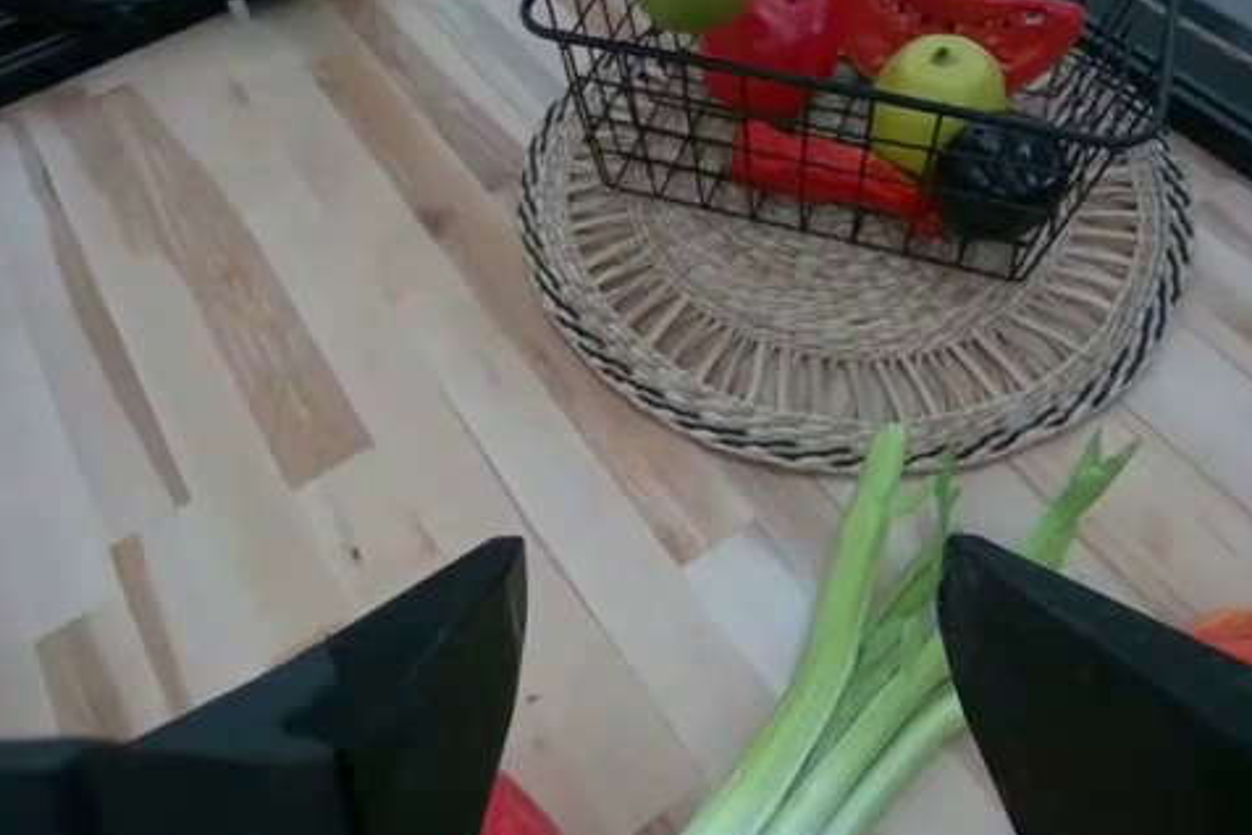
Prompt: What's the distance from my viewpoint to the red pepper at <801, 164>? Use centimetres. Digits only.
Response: 45.9

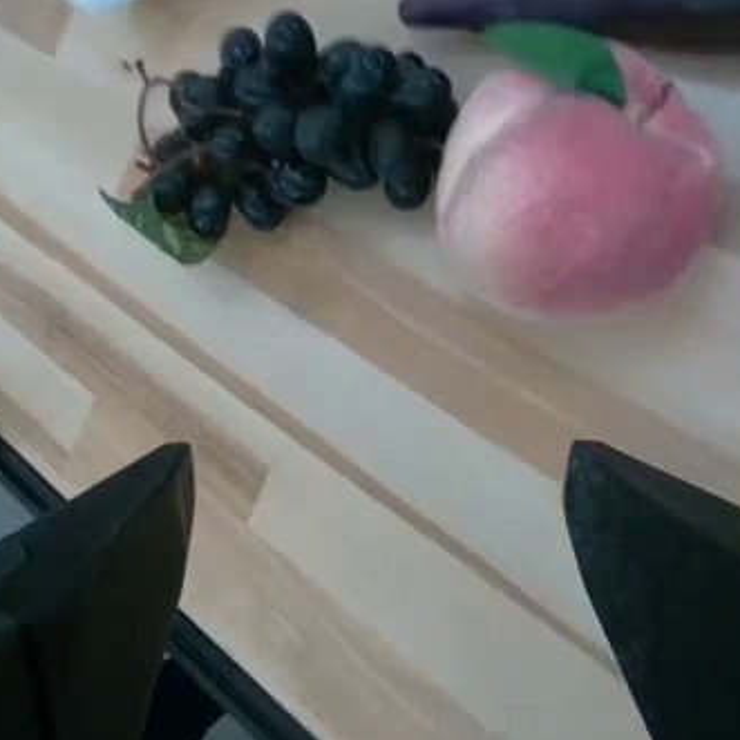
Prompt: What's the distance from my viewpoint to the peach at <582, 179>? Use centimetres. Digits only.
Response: 18.3

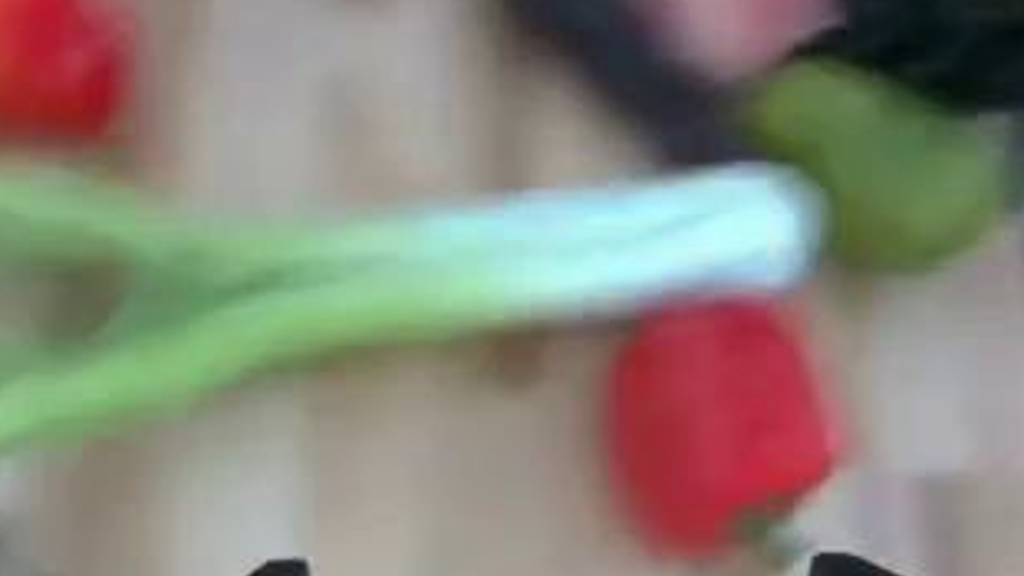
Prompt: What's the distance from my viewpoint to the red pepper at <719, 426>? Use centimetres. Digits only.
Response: 32.7

